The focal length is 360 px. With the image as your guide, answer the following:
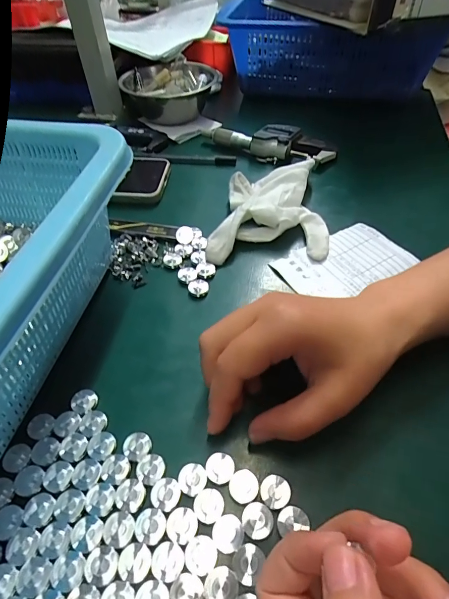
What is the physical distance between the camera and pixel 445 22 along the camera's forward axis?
15.80 inches

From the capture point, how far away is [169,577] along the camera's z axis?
16.3 centimetres

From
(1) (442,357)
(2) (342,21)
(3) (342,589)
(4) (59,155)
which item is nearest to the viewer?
(3) (342,589)

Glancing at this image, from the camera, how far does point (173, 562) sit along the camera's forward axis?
0.17 m

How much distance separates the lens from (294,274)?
0.962 feet

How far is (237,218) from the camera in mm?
307

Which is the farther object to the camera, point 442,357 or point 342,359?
point 442,357

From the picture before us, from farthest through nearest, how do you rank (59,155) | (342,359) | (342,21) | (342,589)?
(342,21), (59,155), (342,359), (342,589)

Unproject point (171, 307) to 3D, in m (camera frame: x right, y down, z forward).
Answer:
(-0.041, 0.006, 0.277)

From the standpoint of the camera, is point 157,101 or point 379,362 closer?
point 379,362

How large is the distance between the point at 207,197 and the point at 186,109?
6.59 inches

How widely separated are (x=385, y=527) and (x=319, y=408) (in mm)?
65

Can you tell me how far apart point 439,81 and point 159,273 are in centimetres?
124.7

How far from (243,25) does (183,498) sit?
20.63 inches

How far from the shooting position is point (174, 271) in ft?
0.99

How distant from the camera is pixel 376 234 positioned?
1.042ft

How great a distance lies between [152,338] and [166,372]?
1.24 inches

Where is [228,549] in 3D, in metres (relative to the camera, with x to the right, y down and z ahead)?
(0.002, 0.118, 0.170)

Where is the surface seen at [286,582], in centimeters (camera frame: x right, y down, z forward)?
(2.3, 10.4, 13.2)

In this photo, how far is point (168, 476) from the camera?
0.632ft

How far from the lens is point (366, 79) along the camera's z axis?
49.0cm

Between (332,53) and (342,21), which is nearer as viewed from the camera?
(342,21)

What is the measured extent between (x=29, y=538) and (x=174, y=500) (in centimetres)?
7.2
